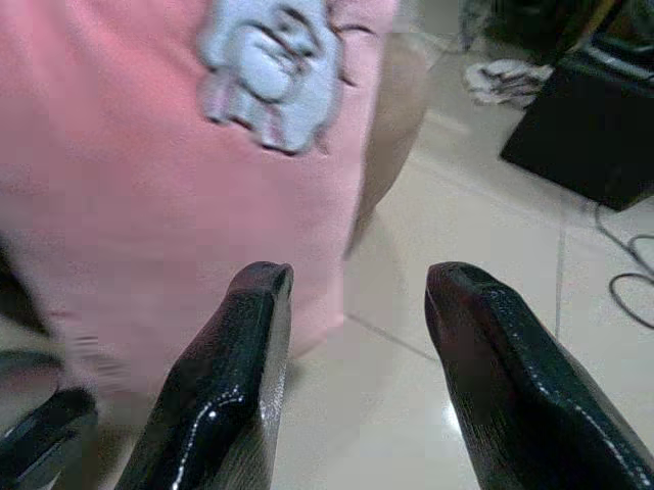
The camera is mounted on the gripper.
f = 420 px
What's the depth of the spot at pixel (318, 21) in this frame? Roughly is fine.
23 centimeters

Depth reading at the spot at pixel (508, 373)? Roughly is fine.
6 centimeters

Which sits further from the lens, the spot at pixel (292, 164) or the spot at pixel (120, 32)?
The spot at pixel (292, 164)

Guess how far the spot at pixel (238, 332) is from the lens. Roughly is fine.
7 centimeters

